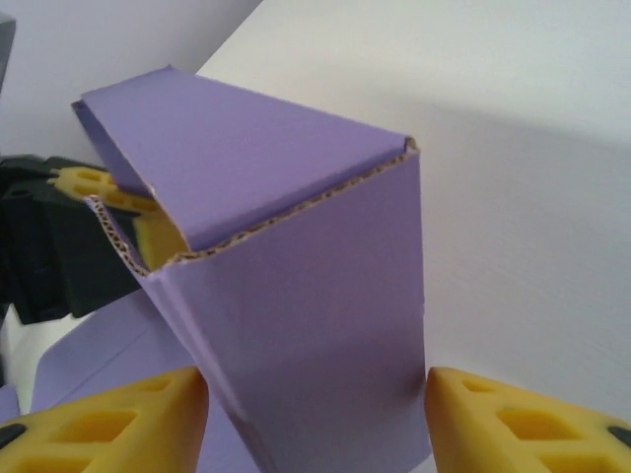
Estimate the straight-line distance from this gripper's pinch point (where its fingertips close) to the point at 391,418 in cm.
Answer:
2.0

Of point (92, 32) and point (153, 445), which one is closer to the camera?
point (153, 445)

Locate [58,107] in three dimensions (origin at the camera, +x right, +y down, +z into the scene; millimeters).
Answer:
(-385, -191, 566)

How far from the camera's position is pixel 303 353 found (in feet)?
0.230

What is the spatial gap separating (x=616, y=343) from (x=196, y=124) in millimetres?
199

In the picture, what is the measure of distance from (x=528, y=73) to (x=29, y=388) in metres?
0.551

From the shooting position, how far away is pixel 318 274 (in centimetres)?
6.4

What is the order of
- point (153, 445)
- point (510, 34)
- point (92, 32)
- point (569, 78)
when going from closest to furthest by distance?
point (153, 445) < point (569, 78) < point (510, 34) < point (92, 32)

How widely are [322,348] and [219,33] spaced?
0.698 m

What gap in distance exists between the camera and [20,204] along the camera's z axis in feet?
0.484

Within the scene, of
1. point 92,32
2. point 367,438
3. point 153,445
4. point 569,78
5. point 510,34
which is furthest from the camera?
point 92,32

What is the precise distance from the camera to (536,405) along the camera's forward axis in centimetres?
7.1

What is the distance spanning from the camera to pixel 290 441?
80 mm

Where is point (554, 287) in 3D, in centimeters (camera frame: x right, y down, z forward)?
(12.2, 2.7, 19.7)

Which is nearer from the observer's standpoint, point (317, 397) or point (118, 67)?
point (317, 397)

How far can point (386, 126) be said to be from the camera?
320 mm

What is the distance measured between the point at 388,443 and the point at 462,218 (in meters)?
0.174

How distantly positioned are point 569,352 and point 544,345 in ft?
0.034

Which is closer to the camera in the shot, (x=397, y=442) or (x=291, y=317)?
(x=291, y=317)

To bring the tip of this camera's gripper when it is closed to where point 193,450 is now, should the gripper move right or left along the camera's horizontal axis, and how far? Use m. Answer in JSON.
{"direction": "left", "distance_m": 0.028}

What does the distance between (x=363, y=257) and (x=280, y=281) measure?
0.051 ft

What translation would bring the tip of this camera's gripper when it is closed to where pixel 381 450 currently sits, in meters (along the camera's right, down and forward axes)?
(0.015, 0.020, 0.006)

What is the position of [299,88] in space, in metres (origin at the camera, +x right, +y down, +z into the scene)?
(-0.020, -0.162, 0.421)

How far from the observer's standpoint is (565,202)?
0.215 m

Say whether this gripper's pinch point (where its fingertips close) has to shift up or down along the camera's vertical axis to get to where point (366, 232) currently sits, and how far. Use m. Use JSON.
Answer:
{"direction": "up", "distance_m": 0.036}

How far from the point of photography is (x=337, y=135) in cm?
7.0

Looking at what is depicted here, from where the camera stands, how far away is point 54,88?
0.553 meters
